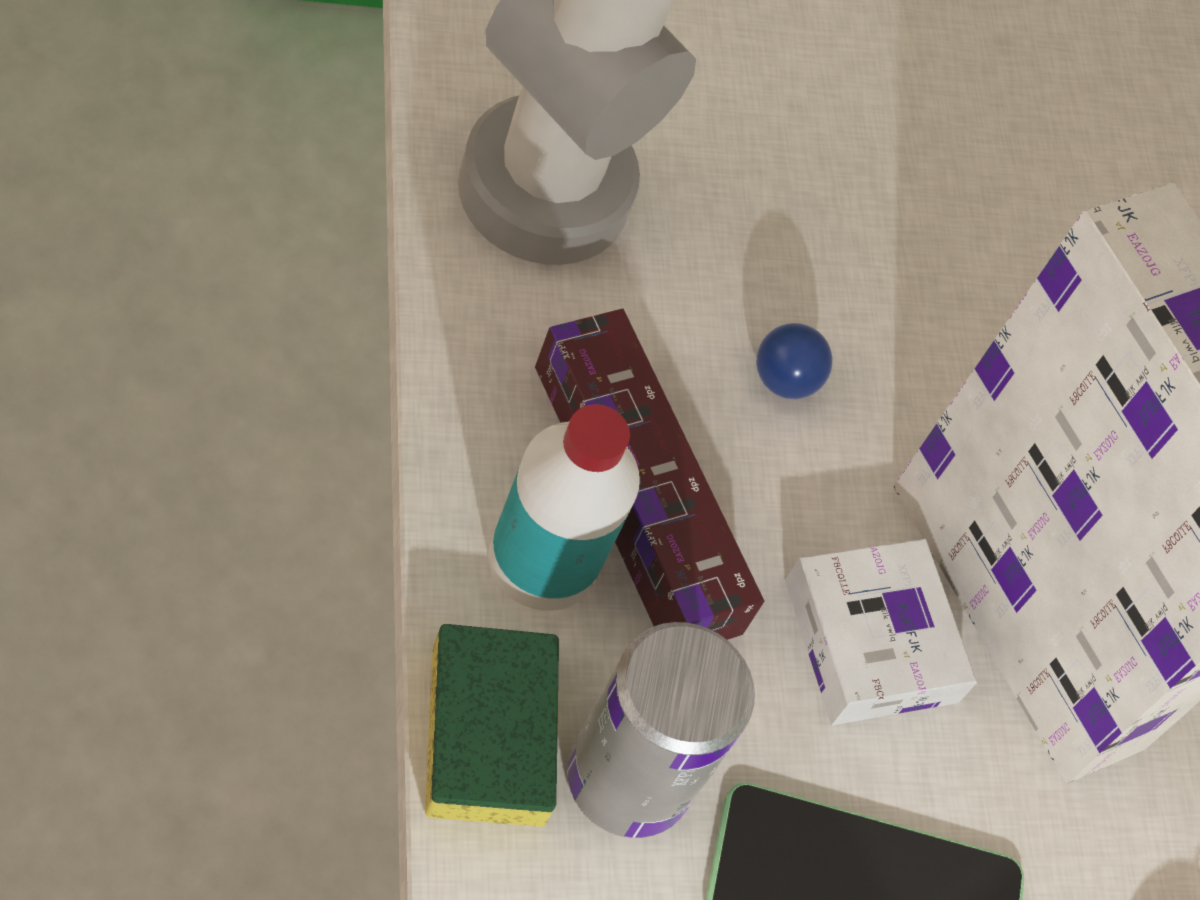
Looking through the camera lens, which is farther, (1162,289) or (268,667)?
(268,667)

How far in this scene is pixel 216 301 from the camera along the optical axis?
2123 mm

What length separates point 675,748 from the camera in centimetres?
102.6

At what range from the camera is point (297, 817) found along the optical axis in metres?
1.90

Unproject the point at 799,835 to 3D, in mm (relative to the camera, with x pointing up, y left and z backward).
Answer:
(-195, -101, -1140)

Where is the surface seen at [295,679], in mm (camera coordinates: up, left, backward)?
(-199, 264, -1956)

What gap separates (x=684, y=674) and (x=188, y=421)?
1102mm

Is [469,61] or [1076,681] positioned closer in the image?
[1076,681]

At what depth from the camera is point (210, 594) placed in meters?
1.98

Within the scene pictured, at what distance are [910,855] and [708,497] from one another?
8.29 inches

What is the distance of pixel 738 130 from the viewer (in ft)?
4.48

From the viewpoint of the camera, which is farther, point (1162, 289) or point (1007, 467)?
point (1007, 467)

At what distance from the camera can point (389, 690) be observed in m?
1.97

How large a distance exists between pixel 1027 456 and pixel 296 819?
3.100ft

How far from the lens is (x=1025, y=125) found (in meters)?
1.42

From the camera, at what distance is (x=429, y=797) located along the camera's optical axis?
109.8cm

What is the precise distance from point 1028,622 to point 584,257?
325 millimetres
